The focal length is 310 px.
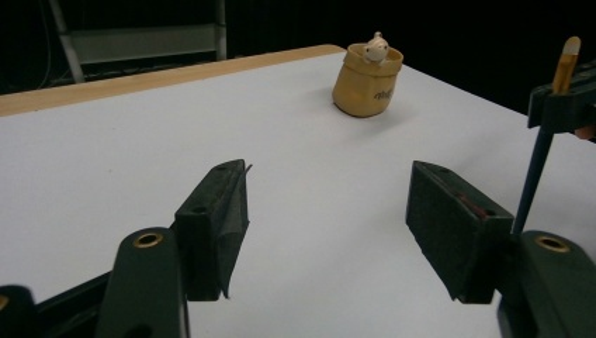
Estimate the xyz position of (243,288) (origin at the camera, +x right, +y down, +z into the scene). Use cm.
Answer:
(-3.7, 8.1, 20.9)

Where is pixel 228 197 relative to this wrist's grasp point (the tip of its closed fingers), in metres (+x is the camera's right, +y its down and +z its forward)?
(-0.029, 0.000, -0.030)

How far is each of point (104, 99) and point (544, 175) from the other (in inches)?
21.61

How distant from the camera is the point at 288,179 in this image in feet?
0.994

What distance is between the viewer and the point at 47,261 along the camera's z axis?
20.5cm

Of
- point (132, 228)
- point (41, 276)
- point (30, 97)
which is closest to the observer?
point (41, 276)

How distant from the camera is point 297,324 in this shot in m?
0.195

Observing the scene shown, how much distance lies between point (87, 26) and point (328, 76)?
144.9 cm

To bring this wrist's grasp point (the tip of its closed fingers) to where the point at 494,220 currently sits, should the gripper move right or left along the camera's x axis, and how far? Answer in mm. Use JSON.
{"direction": "right", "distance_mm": 29}

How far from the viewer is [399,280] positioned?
22.9 cm

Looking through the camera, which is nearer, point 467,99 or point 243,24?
point 467,99

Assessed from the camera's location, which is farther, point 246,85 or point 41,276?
point 246,85

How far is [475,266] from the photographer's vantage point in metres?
0.068

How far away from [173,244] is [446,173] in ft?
0.230

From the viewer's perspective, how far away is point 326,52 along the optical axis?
684mm

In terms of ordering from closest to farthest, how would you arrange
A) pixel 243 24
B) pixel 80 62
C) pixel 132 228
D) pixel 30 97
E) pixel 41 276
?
pixel 41 276 < pixel 132 228 < pixel 30 97 < pixel 80 62 < pixel 243 24

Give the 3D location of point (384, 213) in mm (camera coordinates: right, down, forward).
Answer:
(80, 41, 282)

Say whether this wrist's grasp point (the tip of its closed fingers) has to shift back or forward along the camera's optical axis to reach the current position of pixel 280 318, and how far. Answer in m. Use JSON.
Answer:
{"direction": "forward", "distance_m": 0.083}

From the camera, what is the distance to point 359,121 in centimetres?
41.3

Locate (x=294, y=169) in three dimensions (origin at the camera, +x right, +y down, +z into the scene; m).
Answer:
(-0.004, 0.000, 0.316)

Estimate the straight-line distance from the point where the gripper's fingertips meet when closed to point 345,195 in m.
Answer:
0.187

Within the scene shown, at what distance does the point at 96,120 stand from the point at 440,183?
37.6 cm

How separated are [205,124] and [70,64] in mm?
1422

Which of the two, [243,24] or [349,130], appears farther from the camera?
[243,24]

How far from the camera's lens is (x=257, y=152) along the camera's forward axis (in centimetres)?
33.1

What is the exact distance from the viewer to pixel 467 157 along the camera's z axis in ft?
1.239

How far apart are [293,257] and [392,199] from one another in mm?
123
